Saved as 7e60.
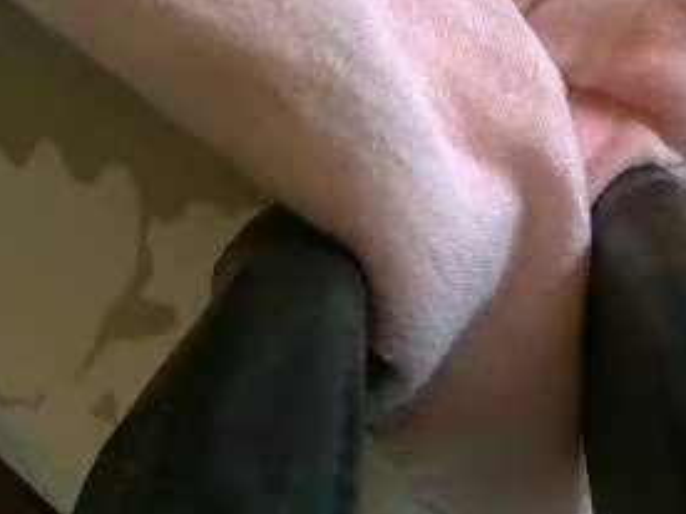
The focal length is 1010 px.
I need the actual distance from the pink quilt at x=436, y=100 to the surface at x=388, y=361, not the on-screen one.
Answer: 0.021 m
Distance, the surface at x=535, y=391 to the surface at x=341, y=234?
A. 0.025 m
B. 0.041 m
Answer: A.
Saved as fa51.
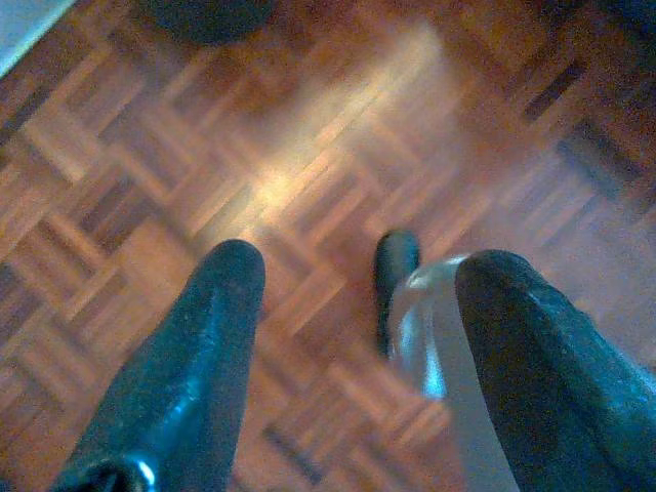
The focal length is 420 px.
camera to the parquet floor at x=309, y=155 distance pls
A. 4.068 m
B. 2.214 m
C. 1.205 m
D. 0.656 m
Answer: D.
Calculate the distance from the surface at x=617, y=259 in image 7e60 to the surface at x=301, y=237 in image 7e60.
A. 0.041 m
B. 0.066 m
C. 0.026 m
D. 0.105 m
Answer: C.
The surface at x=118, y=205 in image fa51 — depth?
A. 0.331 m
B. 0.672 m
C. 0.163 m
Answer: B.
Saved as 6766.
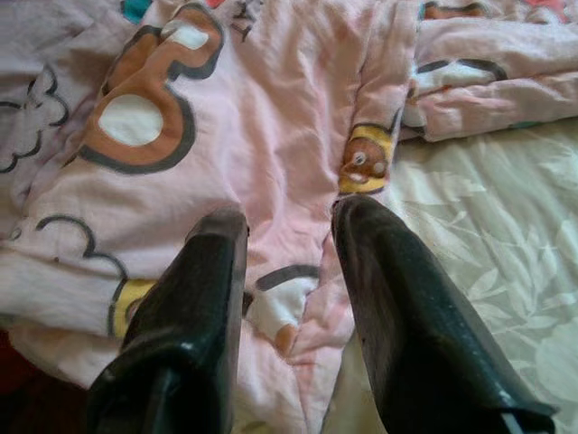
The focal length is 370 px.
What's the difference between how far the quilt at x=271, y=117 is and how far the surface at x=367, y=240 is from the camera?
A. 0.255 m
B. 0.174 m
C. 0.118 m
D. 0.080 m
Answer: A.
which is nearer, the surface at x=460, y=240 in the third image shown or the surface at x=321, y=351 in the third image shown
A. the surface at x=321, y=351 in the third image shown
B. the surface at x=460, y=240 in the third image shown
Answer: A.
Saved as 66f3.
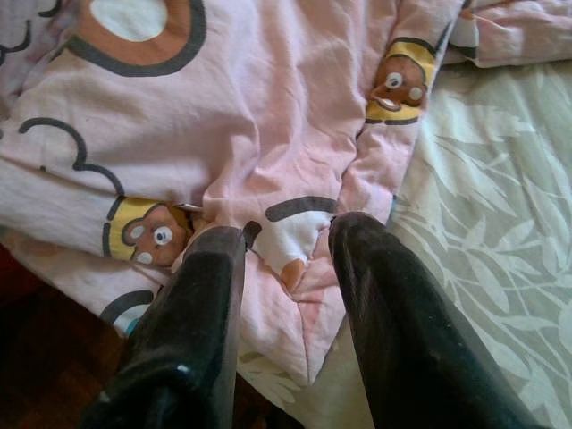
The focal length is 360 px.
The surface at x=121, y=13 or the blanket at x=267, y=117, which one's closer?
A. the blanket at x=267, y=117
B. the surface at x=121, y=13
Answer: B.
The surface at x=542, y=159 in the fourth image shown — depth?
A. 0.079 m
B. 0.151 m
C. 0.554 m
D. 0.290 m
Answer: D.
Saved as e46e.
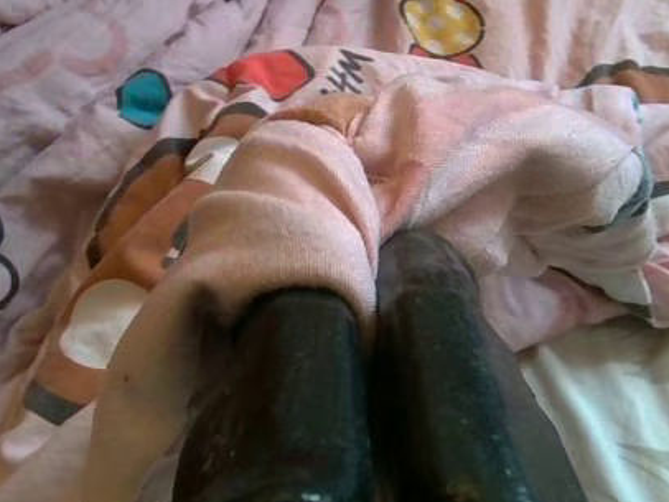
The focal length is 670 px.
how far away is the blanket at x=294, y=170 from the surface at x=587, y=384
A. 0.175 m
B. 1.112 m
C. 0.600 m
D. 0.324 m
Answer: D.
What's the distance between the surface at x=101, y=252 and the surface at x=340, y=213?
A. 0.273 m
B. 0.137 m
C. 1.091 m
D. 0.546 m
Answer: A.
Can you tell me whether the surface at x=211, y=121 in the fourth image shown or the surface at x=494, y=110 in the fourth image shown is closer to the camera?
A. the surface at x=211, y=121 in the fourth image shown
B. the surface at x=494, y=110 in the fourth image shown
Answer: A.
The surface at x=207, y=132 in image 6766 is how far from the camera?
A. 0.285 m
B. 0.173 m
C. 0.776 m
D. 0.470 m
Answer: A.
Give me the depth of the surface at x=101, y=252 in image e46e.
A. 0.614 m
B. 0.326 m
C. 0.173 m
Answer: B.
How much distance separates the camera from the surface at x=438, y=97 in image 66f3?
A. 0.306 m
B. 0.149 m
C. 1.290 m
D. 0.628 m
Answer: A.
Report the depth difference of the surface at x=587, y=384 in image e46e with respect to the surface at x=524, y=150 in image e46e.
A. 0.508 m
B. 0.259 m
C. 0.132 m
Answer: B.
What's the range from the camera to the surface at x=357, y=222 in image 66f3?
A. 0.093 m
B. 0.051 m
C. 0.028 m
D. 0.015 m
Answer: A.
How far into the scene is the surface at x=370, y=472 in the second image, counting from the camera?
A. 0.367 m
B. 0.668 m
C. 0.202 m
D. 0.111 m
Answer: B.
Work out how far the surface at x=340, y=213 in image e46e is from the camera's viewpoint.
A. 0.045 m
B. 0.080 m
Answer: B.
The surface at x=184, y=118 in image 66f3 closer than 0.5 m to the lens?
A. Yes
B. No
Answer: A.
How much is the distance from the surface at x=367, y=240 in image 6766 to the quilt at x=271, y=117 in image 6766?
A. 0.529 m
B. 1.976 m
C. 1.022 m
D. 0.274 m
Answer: D.
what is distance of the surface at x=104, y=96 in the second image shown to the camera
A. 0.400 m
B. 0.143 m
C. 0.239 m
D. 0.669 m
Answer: D.
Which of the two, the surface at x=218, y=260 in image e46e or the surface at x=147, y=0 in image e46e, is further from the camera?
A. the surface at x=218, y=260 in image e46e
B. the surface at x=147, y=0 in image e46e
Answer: B.
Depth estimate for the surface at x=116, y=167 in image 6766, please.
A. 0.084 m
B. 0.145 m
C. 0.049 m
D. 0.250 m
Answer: D.
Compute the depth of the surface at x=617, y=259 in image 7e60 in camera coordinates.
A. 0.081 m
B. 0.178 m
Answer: A.
